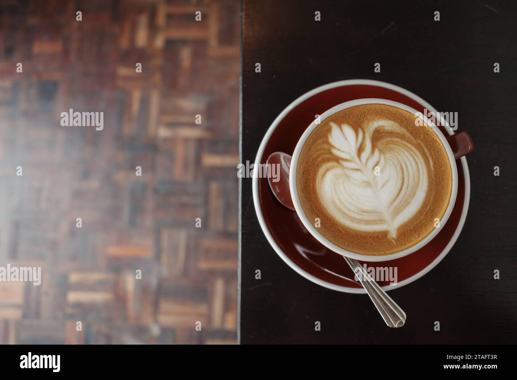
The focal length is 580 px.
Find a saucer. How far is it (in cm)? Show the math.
Pixel: (290, 221)
Opposite edges: (296, 99), (389, 288)
Span in the image = sqrt((389 - 296)^2 + (288 - 99)^2) = 211 px
Actual span: about 14.7 cm
Depth = focal length * actual span / span in the image = 580 * 14.7 / 211 = 40.4 cm
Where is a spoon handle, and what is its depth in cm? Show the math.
Pixel: (379, 297)
Opposite edges: (344, 256), (401, 326)
Span in the image = sqrt((401 - 344)^2 + (326 - 256)^2) = 90 px
Actual span: about 6.0 cm
Depth = focal length * actual span / span in the image = 580 * 6.0 / 90 = 38.7 cm
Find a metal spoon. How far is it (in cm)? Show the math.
Pixel: (364, 278)
Opposite edges: (268, 158), (401, 326)
Span in the image = sqrt((401 - 268)^2 + (326 - 158)^2) = 214 px
Actual span: about 14.5 cm
Depth = focal length * actual span / span in the image = 580 * 14.5 / 214 = 39.3 cm
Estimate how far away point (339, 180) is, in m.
0.368
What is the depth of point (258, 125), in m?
0.420
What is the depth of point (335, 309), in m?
0.418
